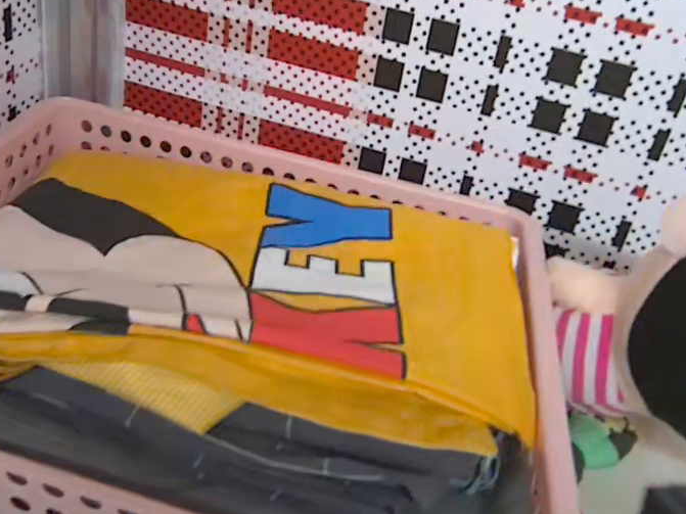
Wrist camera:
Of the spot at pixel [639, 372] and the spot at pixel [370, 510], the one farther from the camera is the spot at pixel [639, 372].
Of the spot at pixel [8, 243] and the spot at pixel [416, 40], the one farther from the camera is the spot at pixel [416, 40].
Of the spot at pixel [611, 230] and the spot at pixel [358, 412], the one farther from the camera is the spot at pixel [611, 230].
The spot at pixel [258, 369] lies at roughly 29.8 cm from the camera.
